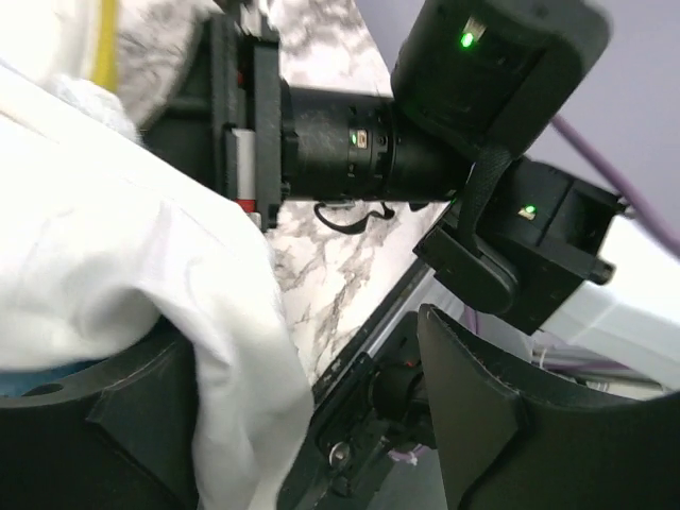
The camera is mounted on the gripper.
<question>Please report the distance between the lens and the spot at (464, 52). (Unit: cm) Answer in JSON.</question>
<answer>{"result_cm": 15.1}</answer>
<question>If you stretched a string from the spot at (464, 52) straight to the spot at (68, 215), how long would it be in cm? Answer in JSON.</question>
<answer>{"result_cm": 13.9}</answer>
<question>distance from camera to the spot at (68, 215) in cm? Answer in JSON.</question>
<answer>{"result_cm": 10.4}</answer>
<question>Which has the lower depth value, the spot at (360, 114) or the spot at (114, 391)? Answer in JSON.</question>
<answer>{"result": "spot at (114, 391)"}</answer>
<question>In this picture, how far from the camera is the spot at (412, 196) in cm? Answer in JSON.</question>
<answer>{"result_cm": 21.9}</answer>
